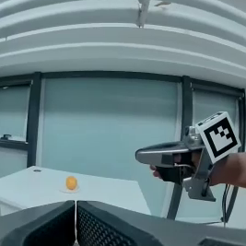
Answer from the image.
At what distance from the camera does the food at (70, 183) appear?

2.4 ft

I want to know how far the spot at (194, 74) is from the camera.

5.0 ft

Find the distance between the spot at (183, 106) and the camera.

5.3 ft

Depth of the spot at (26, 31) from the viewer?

3.1 ft

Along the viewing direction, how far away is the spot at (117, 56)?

4.1 ft

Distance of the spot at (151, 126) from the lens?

5.3 ft

